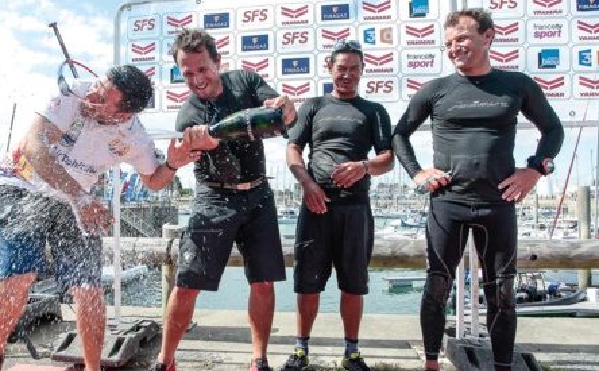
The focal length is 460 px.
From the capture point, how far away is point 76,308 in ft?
7.54

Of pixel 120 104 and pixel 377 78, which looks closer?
pixel 120 104

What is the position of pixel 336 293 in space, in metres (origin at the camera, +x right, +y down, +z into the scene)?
(1.34, 3.98, 16.95)

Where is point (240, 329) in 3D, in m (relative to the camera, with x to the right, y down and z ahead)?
(-0.49, 1.19, 3.73)

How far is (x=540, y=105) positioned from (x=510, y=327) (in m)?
1.22

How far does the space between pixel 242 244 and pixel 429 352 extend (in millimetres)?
1218

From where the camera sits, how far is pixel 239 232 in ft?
8.60

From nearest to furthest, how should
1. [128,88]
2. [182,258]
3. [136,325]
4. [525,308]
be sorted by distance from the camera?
[128,88]
[182,258]
[136,325]
[525,308]

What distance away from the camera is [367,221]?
2801 mm

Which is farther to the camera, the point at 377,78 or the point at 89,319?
the point at 377,78

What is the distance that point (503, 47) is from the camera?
3569 millimetres

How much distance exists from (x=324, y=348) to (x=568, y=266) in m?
1.92

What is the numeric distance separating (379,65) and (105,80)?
7.09 ft

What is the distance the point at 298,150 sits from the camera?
2970 millimetres

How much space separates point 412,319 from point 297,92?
2278 millimetres

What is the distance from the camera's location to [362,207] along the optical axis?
2.80 meters

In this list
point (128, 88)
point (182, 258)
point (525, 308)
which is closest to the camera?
point (128, 88)

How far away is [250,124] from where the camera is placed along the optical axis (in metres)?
2.25

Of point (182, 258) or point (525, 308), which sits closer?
point (182, 258)

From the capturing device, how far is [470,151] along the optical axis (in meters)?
2.54

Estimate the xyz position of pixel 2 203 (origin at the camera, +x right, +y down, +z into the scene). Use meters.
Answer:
(-1.49, 0.09, 2.18)

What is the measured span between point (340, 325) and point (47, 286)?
106 inches

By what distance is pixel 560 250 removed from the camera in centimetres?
349
